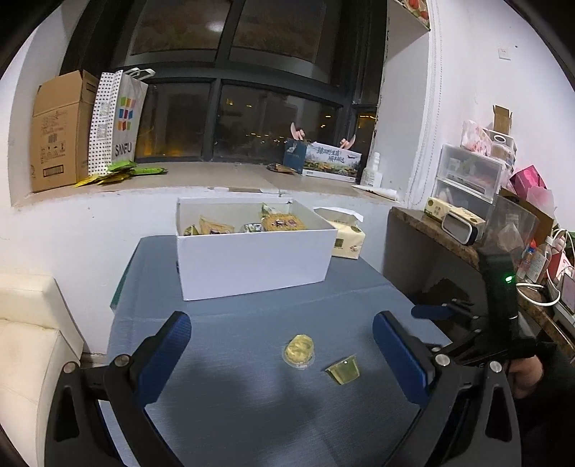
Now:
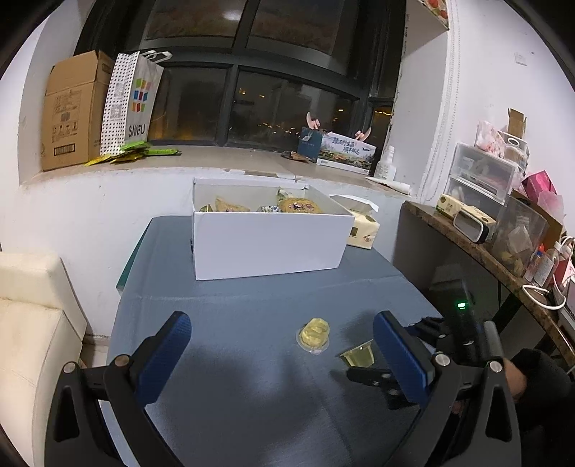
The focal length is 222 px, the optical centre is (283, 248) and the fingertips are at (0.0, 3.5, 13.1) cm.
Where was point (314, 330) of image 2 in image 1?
[299, 346]
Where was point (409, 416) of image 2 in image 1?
[397, 425]
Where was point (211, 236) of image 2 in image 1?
[196, 258]
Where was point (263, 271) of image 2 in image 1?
[248, 289]
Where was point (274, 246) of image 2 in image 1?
[258, 264]
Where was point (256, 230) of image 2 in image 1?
[238, 251]
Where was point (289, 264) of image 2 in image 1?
[274, 281]
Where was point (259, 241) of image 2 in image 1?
[242, 261]
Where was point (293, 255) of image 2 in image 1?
[277, 272]
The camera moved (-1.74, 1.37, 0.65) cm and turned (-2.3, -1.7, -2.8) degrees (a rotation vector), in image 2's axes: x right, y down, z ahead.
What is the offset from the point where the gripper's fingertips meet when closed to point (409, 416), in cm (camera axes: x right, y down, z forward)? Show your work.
Match in image 1: (397, 425)
Lens distortion: too large to triangulate
Depth ≈ 18.0 cm
Right of the camera ≈ 15.6 cm
Down from the camera ≈ 20.8 cm
From the fingertips = (right, down, depth) - fingertips = (15.6, 20.8, 18.0) - (0.0, 3.5, 13.1) = (15.6, 17.3, 4.9) cm
If I closed now, would that point be between the fingertips? no
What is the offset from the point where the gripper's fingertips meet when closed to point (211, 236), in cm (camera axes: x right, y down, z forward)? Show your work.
Match in image 1: (196, 258)
Lens distortion: small
Without the rotation = (196, 258) rotated by (2.3, 1.7, 2.8) degrees = (203, 245)
Shift in y = 245 - 236 = 9 px, too small to triangulate
Depth ≈ 30.5 cm
Right of the camera ≈ -10.3 cm
Down from the camera ≈ -1.7 cm
From the fingertips = (right, down, depth) - fingertips = (-10.3, -1.7, 30.5) - (0.0, 3.5, 13.1) = (-10.3, -5.2, 17.4) cm
If I closed now, would that point be between the fingertips? no
